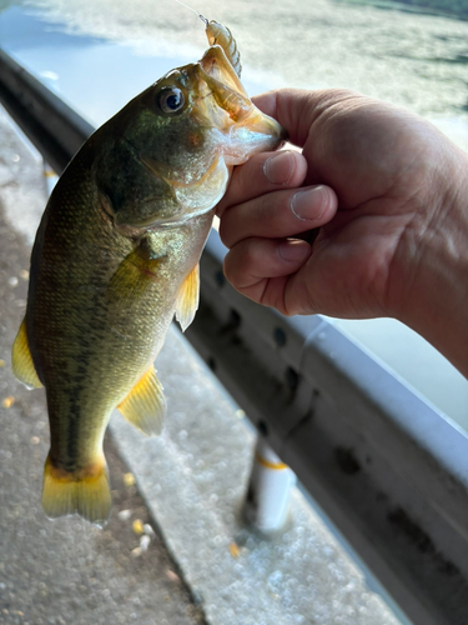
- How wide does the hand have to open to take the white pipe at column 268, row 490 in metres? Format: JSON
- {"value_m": 0.11}
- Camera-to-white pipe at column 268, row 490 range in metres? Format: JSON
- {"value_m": 1.79}
